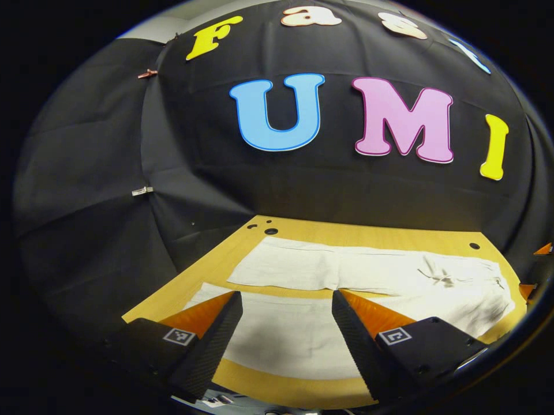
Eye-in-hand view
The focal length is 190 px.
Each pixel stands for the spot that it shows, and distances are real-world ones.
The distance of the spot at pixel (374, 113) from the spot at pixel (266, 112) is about three hundred twenty-five millimetres.
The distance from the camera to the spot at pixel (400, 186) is four hundred eighty-five millimetres.
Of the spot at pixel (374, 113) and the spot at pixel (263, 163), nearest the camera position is the spot at pixel (374, 113).
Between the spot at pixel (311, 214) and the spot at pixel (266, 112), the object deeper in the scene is the spot at pixel (311, 214).
